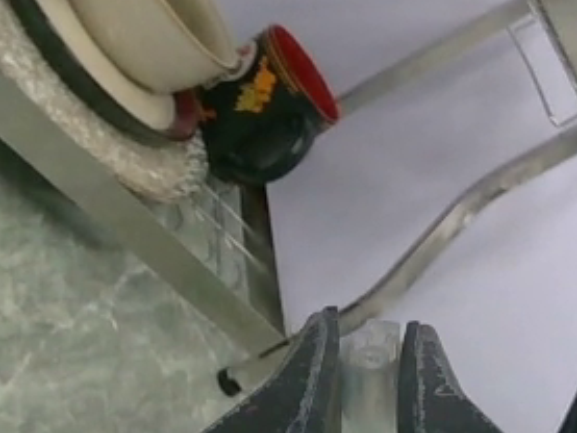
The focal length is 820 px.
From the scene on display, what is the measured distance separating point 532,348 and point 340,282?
0.669ft

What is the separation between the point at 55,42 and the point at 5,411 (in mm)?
230

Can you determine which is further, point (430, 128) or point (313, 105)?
point (430, 128)

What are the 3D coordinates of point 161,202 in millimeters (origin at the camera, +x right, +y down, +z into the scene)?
(-85, -9, 581)

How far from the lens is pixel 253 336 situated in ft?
2.001

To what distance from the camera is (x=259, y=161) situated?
700 mm

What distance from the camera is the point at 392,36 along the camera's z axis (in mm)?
832

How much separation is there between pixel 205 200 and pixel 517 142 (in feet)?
0.985

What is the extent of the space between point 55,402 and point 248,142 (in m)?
0.292

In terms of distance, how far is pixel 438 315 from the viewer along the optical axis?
78.5 centimetres

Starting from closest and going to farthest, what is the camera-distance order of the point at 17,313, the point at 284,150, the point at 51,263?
the point at 17,313, the point at 51,263, the point at 284,150

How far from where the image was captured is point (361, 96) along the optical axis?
79.3 cm

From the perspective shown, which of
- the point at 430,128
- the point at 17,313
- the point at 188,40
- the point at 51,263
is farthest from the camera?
the point at 430,128

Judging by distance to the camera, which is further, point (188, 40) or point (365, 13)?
point (365, 13)

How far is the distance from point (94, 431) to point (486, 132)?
46.4cm

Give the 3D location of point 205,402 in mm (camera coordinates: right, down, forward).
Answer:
(-60, 137, 610)

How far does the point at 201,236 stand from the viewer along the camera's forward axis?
2.188ft

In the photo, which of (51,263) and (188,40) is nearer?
(51,263)

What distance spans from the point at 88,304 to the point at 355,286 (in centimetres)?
33.4

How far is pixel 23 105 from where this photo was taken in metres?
0.472

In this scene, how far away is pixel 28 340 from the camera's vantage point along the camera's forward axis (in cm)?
49.1

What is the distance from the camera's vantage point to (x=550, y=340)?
739 mm

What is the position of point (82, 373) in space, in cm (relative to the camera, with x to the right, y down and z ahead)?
(-12.3, 9.6, 51.6)
